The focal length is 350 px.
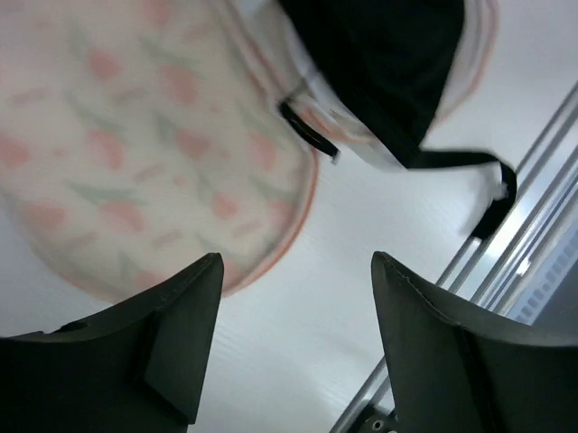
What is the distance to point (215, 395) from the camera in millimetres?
286

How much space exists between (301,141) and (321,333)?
0.532ft

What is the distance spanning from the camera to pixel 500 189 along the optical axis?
0.326m

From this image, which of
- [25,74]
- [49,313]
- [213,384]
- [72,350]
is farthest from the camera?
[213,384]

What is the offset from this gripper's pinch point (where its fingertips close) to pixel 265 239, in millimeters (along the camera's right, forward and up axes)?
(-23, 123, 2)

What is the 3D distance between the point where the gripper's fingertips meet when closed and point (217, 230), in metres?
0.126

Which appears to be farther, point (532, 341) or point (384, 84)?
point (384, 84)

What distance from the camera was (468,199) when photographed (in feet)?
1.042

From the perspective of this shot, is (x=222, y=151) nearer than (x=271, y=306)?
Yes

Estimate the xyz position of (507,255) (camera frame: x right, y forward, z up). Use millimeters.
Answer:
(207, 339, -38)

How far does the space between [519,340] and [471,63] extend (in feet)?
0.982

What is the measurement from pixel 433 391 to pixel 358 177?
217 mm

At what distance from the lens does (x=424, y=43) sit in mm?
234

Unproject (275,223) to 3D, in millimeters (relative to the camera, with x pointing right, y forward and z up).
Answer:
(-14, 272, -5)

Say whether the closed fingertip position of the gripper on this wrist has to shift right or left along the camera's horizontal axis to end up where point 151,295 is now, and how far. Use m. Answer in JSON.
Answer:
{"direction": "left", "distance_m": 0.040}

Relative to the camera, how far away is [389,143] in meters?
0.256

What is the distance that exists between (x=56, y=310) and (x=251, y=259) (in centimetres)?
13.9

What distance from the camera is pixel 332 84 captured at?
0.230m

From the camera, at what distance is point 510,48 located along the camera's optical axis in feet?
0.989

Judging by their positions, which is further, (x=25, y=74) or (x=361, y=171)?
(x=361, y=171)

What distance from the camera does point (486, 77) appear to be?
30.0 cm

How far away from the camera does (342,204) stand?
28.5cm

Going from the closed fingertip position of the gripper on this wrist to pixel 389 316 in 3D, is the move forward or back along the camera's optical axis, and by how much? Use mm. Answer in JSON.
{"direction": "back", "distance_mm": 28}

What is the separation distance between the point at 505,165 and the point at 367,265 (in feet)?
0.509

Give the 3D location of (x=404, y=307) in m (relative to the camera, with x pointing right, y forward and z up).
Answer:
(0.033, 0.104, -0.027)

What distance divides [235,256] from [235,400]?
0.409 feet

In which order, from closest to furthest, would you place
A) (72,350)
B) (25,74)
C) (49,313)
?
(72,350) < (25,74) < (49,313)
